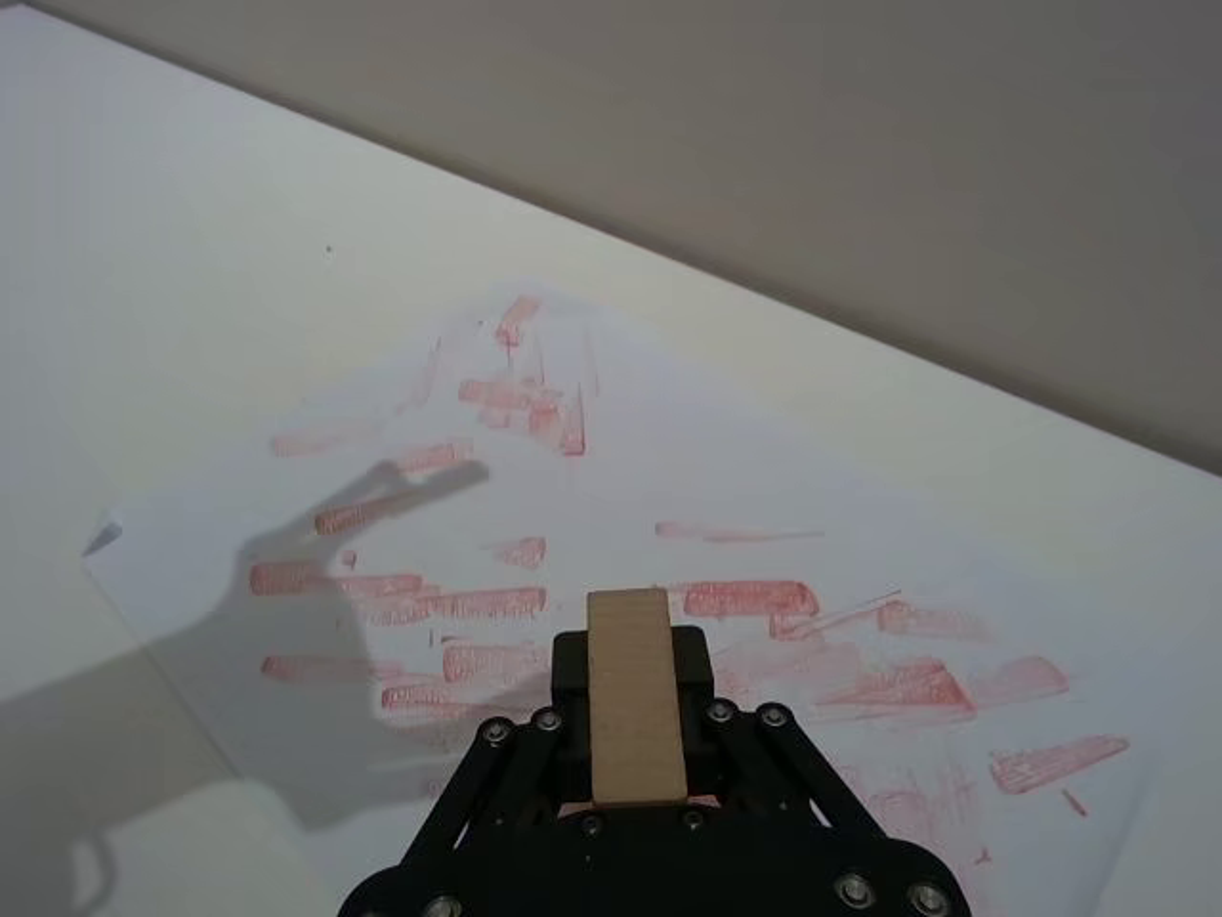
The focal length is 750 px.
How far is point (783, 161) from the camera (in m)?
0.301
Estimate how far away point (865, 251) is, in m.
0.306
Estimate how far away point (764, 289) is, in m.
0.347
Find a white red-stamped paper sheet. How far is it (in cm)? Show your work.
Location: (354, 591)
Edge pixels: (95, 578), (1105, 611)
Apparent size = sqrt((1105 - 95)**2 + (611 - 578)**2) = 1011 px
True size ~ 32.8 cm
Depth = focal length * true size / apparent size = 750 * 32.8 / 1011 = 24.3 cm
